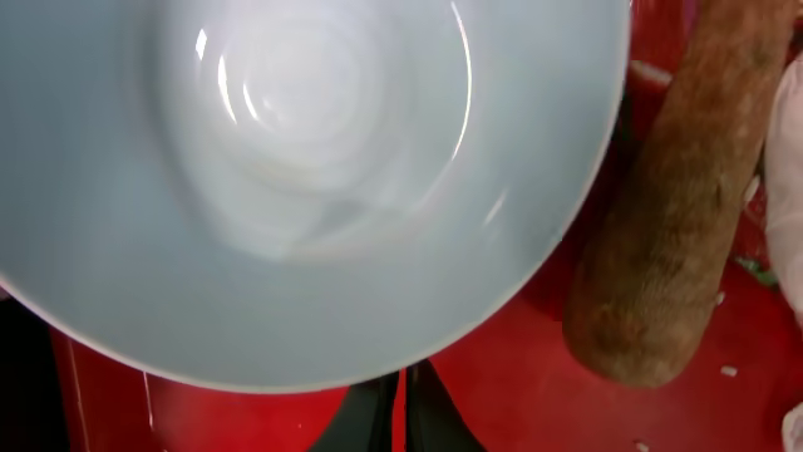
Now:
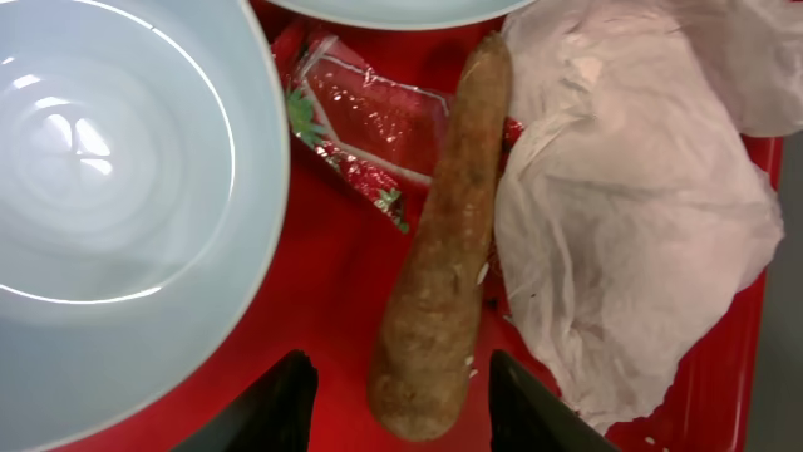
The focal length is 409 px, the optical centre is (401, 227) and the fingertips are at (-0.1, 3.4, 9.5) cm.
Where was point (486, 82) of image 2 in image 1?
out of view
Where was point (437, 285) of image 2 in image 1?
[690, 198]
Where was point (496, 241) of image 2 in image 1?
[766, 151]
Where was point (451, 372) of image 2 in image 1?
[697, 308]
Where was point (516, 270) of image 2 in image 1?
[791, 190]
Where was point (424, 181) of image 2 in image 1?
[658, 78]
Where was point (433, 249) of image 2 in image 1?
[686, 154]
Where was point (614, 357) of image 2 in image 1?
out of view
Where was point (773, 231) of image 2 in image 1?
out of view
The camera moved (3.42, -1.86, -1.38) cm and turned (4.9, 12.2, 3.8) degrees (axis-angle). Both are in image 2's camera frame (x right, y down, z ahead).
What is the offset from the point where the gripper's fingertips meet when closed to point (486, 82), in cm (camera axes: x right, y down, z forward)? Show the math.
In image 1: out of view, so can't triangulate
Depth: about 12.2 cm
Right of the camera = (x - centre x) * depth / focal length = (486 - 401) * 12.2 / 409 = 2.5 cm
Down from the camera = (y - centre y) * depth / focal length = (82 - 227) * 12.2 / 409 = -4.3 cm
Offset = (right, down, depth) - fingertips = (2.5, -4.3, 12.2) - (-0.1, 3.4, 9.5) = (2.6, -7.7, 2.7) cm
Between the fingers? no
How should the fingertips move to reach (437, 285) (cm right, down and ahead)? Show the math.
In image 1: (690, 198)
Lens distortion: small
Without the rotation = (690, 198) rotated by (-4.9, -12.2, -3.8) degrees = (573, 220)
Shift in x = 573 - 437 = 136 px
Pixels from centre = 573 - 401 = 172 px
Depth = (focal length * move right - pixels from centre * move ahead) / shift = (409 * 3.42 - 172 * (-1.38)) / 136 = (1398.78 - (-237.36)) / 136 = 1636.14 / 136 = 12.0 cm
Right of the camera = (x - centre x) * depth / focal length = (437 - 401) * 12.0 / 409 = 1.1 cm
Down from the camera = (y - centre y) * depth / focal length = (285 - 227) * 12.0 / 409 = 1.7 cm
Offset = (right, down, depth) - fingertips = (1.1, 1.7, 12.0) - (-0.1, 3.4, 9.5) = (1.2, -1.7, 2.5) cm
Between the fingers? no
